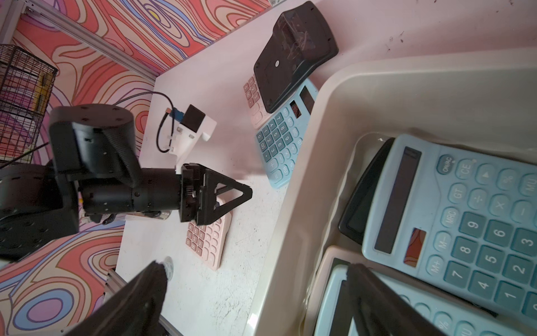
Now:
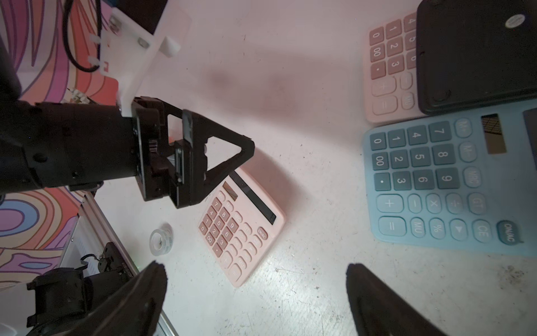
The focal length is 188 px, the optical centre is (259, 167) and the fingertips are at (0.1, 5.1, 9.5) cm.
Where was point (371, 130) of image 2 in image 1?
[256, 132]
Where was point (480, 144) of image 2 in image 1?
[292, 116]
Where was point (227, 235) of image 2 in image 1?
[202, 236]
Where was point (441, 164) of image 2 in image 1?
[283, 133]
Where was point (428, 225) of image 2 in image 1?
[289, 165]
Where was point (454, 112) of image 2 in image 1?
[281, 107]
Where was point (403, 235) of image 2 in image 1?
[282, 178]
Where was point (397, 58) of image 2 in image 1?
[255, 94]
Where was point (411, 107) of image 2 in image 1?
[266, 113]
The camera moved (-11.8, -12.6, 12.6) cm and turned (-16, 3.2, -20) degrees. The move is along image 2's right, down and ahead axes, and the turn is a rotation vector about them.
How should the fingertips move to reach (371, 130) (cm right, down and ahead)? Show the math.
In image 1: (256, 132)
Lens distortion: small
With the camera's turn undone = (256, 132) rotated by (16, -3.2, 20) degrees = (268, 73)
Shift in x = 268 − 371 = -103 px
Pixels from centre = 268 − 259 = 9 px
Depth = (focal length × move right − pixels from centre × move ahead) / shift = (188 × (-11.8) − 9 × 12.6) / (-103) = (-2218.4 − 113.4) / (-103) = -2331.8 / (-103) = 22.6 cm
Right of the camera ≈ 13.5 cm
Down from the camera ≈ -4.1 cm
Offset = (right, down, depth) − fingertips = (13.5, -4.1, 22.6) − (0.1, 5.1, 9.5) = (13.4, -9.2, 13.1) cm
Between the fingers? no
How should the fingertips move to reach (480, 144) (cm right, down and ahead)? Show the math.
In image 1: (292, 116)
Lens distortion: small
With the camera's turn undone = (292, 116) rotated by (16, -3.2, 20) degrees = (311, 70)
Shift in x = 311 − 480 = -169 px
Pixels from centre = 311 − 259 = 52 px
Depth = (focal length × move right − pixels from centre × move ahead) / shift = (188 × (-11.8) − 52 × 12.6) / (-169) = (-2218.4 − 655.2) / (-169) = -2873.6 / (-169) = 17.0 cm
Right of the camera ≈ 20.1 cm
Down from the camera ≈ -1.9 cm
Offset = (right, down, depth) − fingertips = (20.1, -1.9, 17.0) − (0.1, 5.1, 9.5) = (20.0, -7.0, 7.5) cm
Between the fingers? no
